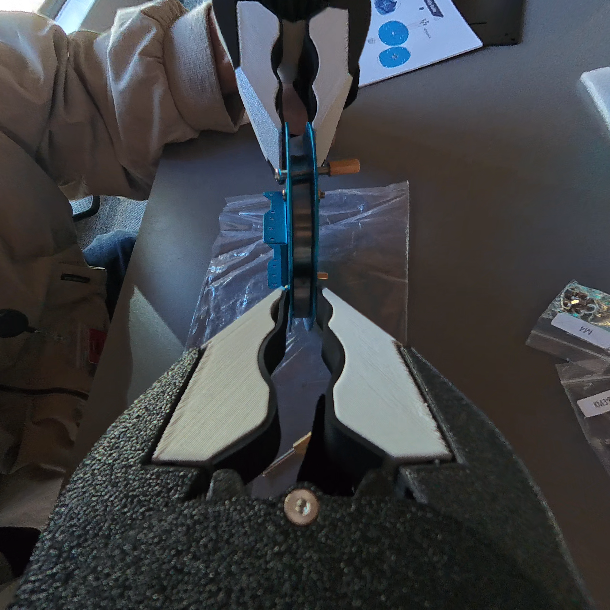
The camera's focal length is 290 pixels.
how much deeper in the frame is point (298, 68) than point (247, 424)
In mm, please. Roughly is fine. Use a full sentence.

Point (298, 68) is farther from the camera than point (247, 424) by 140 millimetres.

Which object has the greater depth, the jacket @ (22, 348) or the silver hex-socket screw @ (300, 507)? Use a full sentence.

Of the jacket @ (22, 348) and the silver hex-socket screw @ (300, 507), the camera is farther from the jacket.

What is the distance between the camera and point (407, 243), in mm? Roughly is fine. Use a full sentence.

The camera's distance to point (407, 243) comes out to 243 millimetres.

Tell me whether point (178, 420) is closer to the camera than point (256, 259). (yes/no)

Yes.

So is point (421, 202) further from the camera than 450 millimetres, would you say? (yes/no)

No.

